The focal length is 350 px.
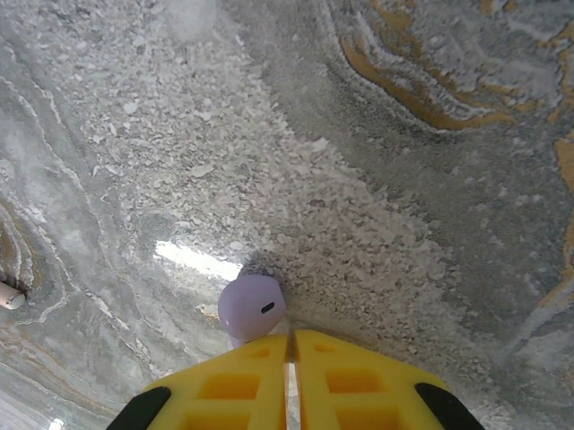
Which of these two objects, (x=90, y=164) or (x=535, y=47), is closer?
(x=535, y=47)

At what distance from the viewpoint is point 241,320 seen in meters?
0.082

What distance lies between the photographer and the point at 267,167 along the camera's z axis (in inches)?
3.16

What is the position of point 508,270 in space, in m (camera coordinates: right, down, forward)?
(0.047, 0.012, 0.074)

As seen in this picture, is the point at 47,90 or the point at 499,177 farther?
the point at 47,90

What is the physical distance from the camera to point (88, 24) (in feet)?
0.264

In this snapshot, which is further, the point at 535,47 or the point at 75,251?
the point at 75,251

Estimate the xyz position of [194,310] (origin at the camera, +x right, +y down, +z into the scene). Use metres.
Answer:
(-0.027, 0.027, 0.099)

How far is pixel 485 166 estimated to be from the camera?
69 millimetres

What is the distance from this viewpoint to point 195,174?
0.086 metres

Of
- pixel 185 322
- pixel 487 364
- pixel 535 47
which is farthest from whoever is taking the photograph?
pixel 185 322

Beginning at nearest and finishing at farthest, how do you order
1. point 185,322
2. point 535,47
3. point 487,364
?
point 535,47, point 487,364, point 185,322

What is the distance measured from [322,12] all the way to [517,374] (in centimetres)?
9.0

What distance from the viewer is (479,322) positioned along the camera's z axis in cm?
7.9

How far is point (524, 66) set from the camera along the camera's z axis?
0.203 ft

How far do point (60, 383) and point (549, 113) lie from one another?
16.6cm

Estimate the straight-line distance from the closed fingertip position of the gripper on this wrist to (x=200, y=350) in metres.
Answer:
0.029

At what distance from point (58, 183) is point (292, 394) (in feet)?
0.293

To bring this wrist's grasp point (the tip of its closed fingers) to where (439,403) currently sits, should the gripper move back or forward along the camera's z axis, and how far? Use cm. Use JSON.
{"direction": "back", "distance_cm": 3.7}

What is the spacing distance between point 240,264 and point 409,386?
4.8cm

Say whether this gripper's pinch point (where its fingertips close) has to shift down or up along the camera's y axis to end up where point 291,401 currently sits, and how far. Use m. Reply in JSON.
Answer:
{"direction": "down", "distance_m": 0.019}

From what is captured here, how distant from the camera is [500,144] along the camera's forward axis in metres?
0.067

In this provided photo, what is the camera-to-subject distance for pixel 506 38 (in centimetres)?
6.1

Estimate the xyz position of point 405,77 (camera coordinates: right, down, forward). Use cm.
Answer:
(2.3, -2.7, 6.7)

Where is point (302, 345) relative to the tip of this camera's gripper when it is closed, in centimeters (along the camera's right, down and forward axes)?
(0.2, -0.5, -1.2)

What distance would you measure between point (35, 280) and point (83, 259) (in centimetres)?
2.4
